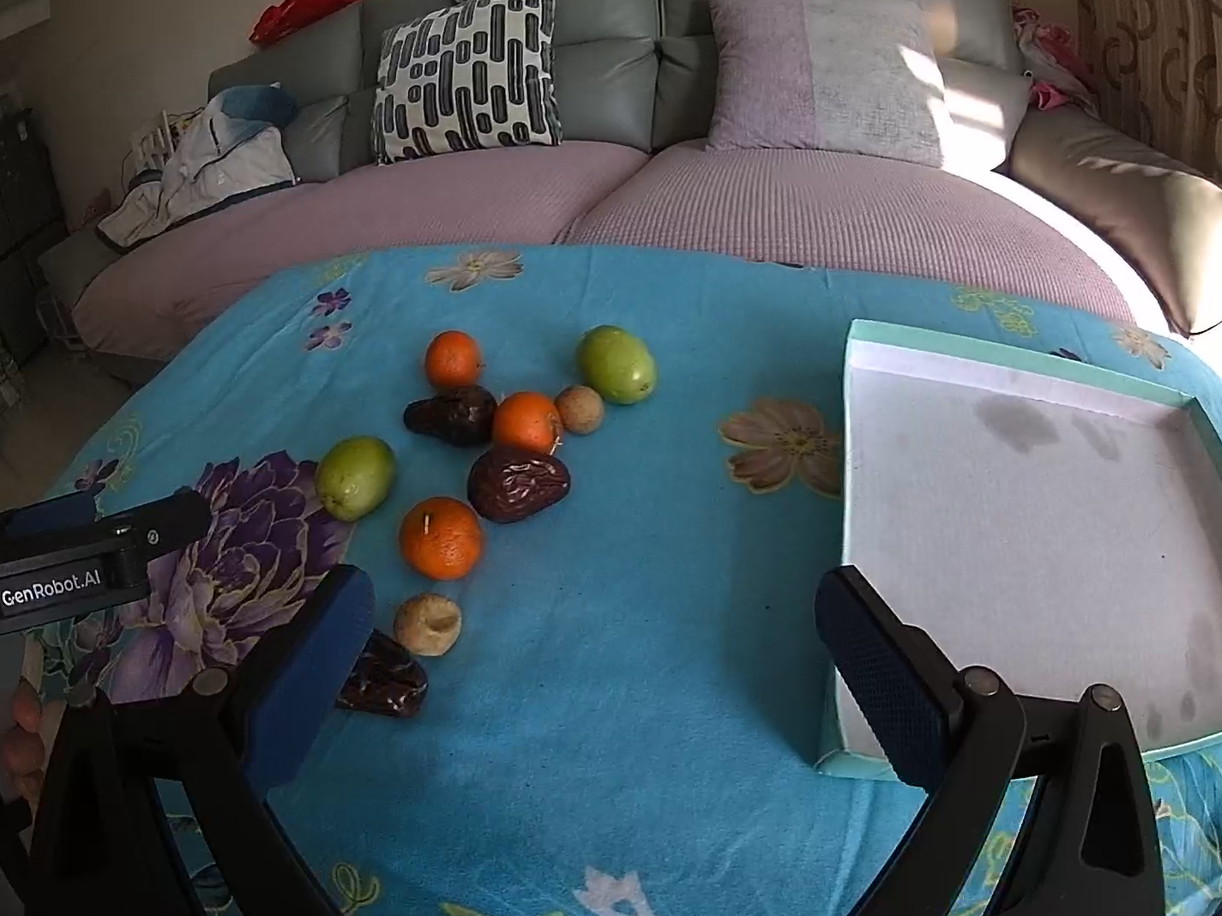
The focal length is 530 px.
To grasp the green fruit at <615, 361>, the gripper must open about 48 mm.
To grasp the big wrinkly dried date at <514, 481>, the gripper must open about 44 mm.
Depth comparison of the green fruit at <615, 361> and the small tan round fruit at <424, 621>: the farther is the green fruit.
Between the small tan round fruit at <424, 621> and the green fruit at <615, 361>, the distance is 164 mm.
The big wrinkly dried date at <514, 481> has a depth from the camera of 219 mm.
